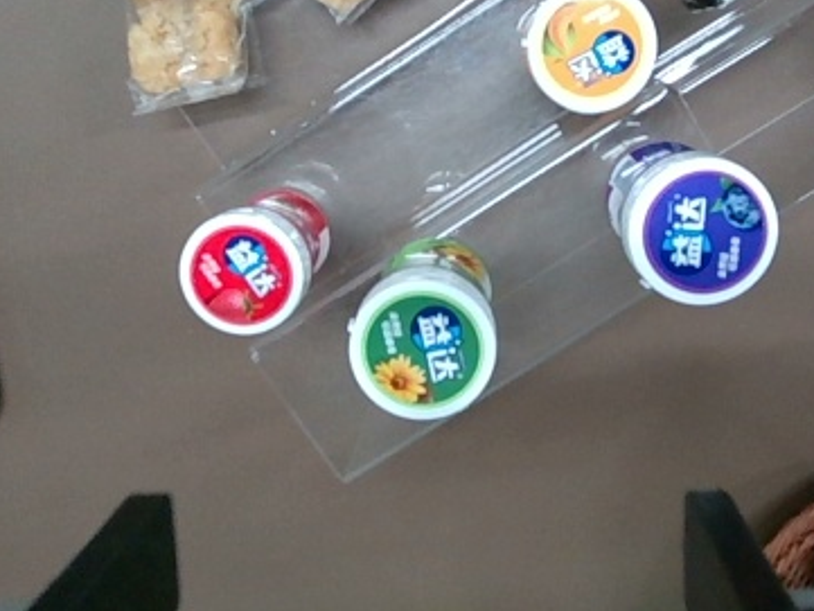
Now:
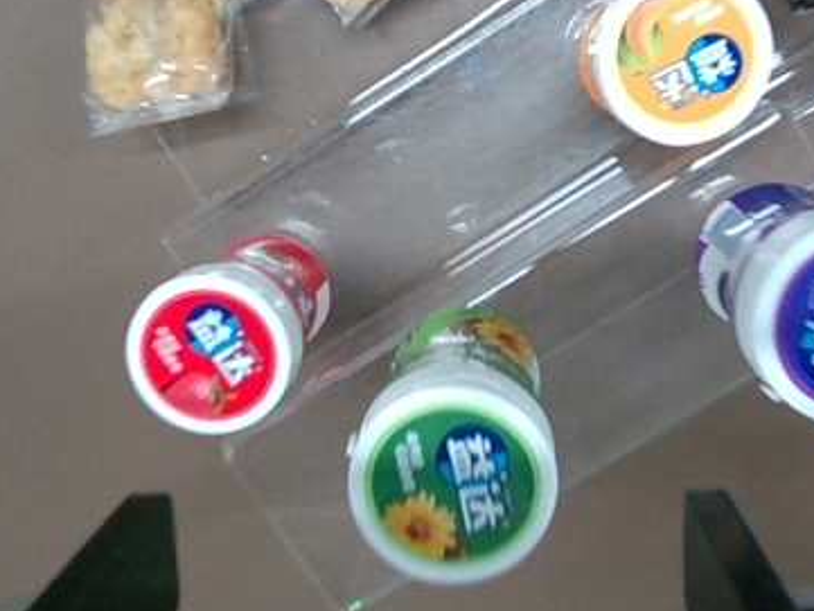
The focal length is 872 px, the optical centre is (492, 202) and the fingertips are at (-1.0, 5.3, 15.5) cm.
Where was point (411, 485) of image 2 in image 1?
[393, 350]
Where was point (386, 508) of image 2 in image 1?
[376, 367]
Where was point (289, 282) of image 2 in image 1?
[299, 224]
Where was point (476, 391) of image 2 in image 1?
[439, 283]
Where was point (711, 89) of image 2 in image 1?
[612, 71]
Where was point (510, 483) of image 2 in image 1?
[463, 348]
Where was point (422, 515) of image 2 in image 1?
[401, 371]
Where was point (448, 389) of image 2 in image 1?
[419, 282]
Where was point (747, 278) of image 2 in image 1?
[627, 202]
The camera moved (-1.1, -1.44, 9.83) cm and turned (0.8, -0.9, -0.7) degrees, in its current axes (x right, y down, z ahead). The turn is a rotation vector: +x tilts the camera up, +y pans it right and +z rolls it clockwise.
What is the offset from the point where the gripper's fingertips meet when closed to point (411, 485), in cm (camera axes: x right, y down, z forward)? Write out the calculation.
Same point in image 1: (393, 350)
Lens distortion: small
With the camera's turn undone = (393, 350) rotated by (-0.8, 0.9, 0.7) degrees = (405, 361)
Parallax in y = 361 - 485 = -124 px
Pixels from centre = 361 - 202 = 159 px
Depth = (focal length × move down - pixels from centre × move ahead) / parallax = (872 × (-1.44) - 159 × 9.83) / (-124) = (-1255.68 - 1562.97) / (-124) = -2818.65 / (-124) = 22.7 cm
Right of the camera = (x - centre x) × depth / focal length = (411 - 492) × 22.7 / 872 = -2.1 cm
Down from the camera = (y - centre y) × depth / focal length = (485 - 202) × 22.7 / 872 = 7.4 cm
From the fingertips = (right, down, depth) - fingertips = (-2.1, 7.4, 22.7) - (-1.0, 5.3, 15.5) = (-1.1, 2.1, 7.2) cm
Would the fingertips close on that exact spot? no
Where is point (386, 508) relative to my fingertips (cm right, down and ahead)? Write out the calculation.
Same point in image 1: (376, 367)
Lens distortion: small
With the camera's turn undone = (376, 367) rotated by (-0.8, 0.9, 0.7) degrees = (388, 378)
Parallax in y = 378 - 508 = -130 px
Pixels from centre = 378 - 202 = 176 px
Depth = (focal length × move down - pixels from centre × move ahead) / parallax = (872 × (-1.44) - 176 × 9.83) / (-130) = (-1255.68 - 1730.08) / (-130) = -2985.76 / (-130) = 23.0 cm
Right of the camera = (x - centre x) × depth / focal length = (386 - 492) × 23.0 / 872 = -2.8 cm
Down from the camera = (y - centre y) × depth / focal length = (508 - 202) × 23.0 / 872 = 8.1 cm
From the fingertips = (right, down, depth) - fingertips = (-2.8, 8.1, 23.0) - (-1.0, 5.3, 15.5) = (-1.8, 2.8, 7.5) cm
Would the fingertips close on that exact spot? no
